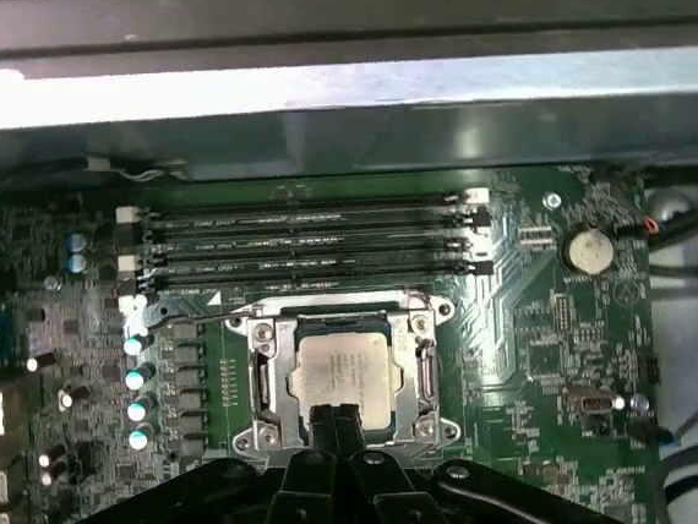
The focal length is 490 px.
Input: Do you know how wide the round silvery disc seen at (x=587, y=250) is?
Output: 2.0 cm
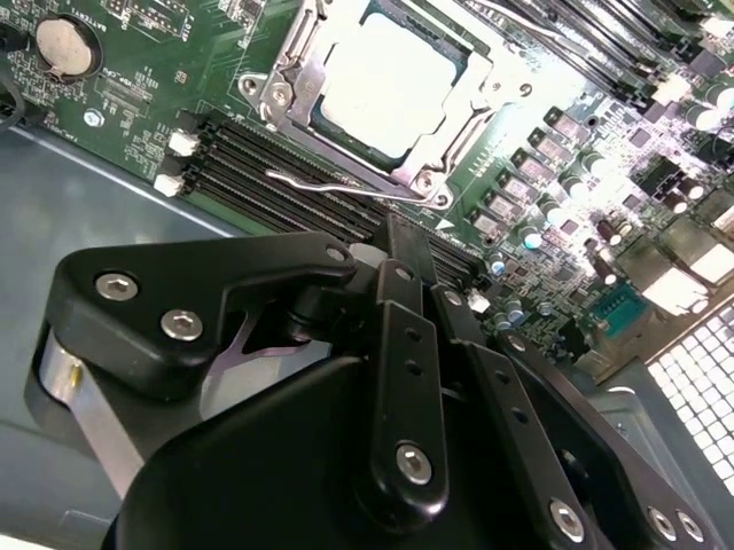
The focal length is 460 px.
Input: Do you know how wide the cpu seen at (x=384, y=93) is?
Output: 4.5 cm
